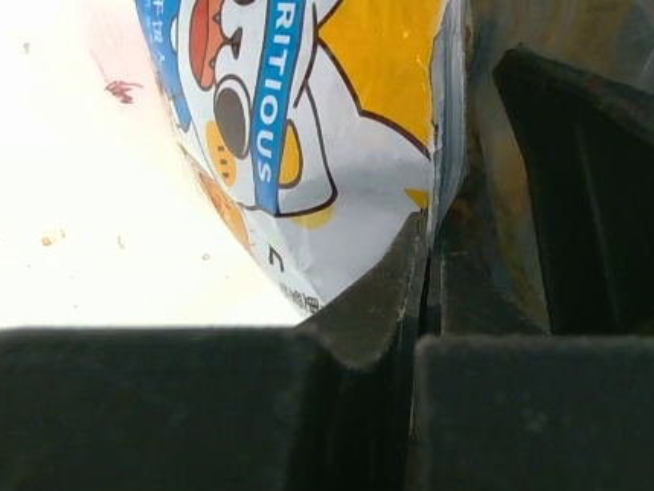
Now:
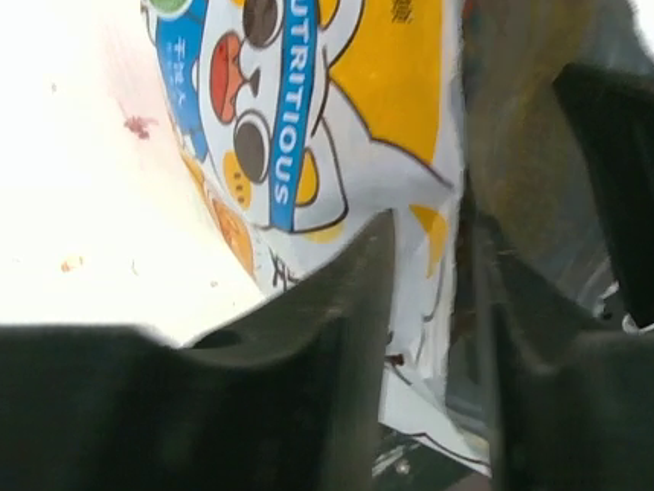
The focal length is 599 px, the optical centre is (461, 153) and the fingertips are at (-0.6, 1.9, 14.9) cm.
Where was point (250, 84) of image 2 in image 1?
[231, 45]
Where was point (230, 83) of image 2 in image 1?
[210, 43]
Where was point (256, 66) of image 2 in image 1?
[239, 24]
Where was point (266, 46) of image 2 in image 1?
[250, 2]
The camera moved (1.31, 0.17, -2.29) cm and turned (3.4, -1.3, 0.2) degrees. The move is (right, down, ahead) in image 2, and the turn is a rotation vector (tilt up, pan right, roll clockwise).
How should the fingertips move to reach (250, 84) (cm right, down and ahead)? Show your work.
In image 1: (231, 45)
Lens distortion: small
With the camera's turn undone = (231, 45) rotated by (-3.4, 1.3, -0.2) degrees = (248, 83)
Disparity in x = 248 - 250 = -2 px, too small to triangulate
Depth: about 18.5 cm
Right of the camera = (x - centre x) * depth / focal length = (250 - 461) * 18.5 / 599 = -6.5 cm
Down from the camera = (y - centre y) * depth / focal length = (84 - 153) * 18.5 / 599 = -2.1 cm
From the fingertips = (right, down, depth) - fingertips = (-6.5, -2.1, 18.5) - (-0.6, 1.9, 14.9) = (-5.9, -4.0, 3.6) cm
If I closed now, would that point be between the fingertips? no
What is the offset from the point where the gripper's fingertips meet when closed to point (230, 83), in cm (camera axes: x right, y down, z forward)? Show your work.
In image 1: (210, 43)
Lens distortion: small
With the camera's turn undone = (210, 43) rotated by (-3.4, 1.3, -0.2) degrees = (228, 81)
Disparity in x = 228 - 230 = -2 px, too small to triangulate
Depth: about 19.5 cm
Right of the camera = (x - centre x) * depth / focal length = (230 - 461) * 19.5 / 599 = -7.5 cm
Down from the camera = (y - centre y) * depth / focal length = (83 - 153) * 19.5 / 599 = -2.3 cm
From the fingertips = (right, down, depth) - fingertips = (-7.5, -2.3, 19.5) - (-0.6, 1.9, 14.9) = (-6.9, -4.2, 4.6) cm
If I closed now, would that point be between the fingertips? no
